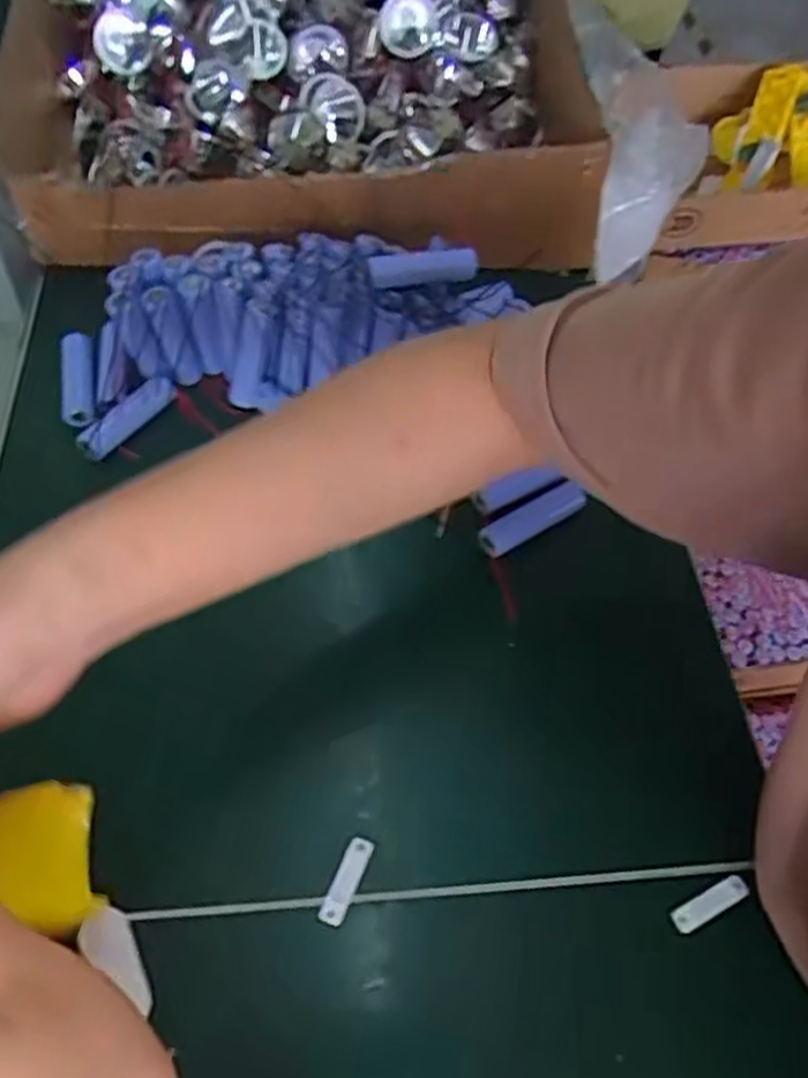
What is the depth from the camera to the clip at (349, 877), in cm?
36.8
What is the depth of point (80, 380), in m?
0.502
